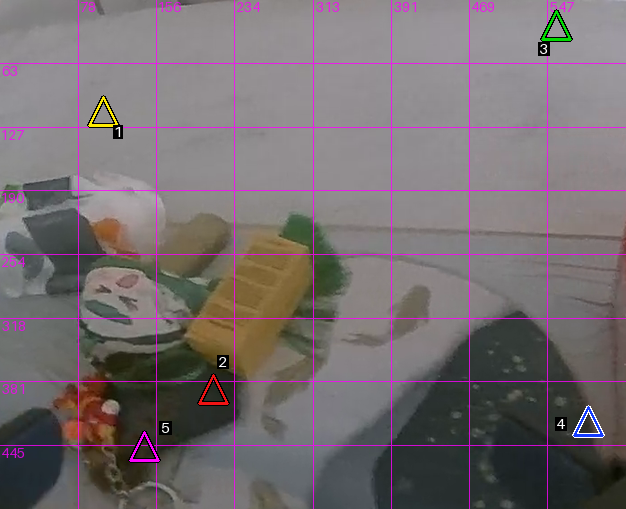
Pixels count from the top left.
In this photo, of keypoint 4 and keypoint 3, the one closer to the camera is keypoint 4.
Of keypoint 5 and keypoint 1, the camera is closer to keypoint 5.
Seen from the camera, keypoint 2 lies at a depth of 34 centimetres.
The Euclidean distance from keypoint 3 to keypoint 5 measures 46 centimetres.
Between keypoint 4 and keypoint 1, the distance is 45 centimetres.
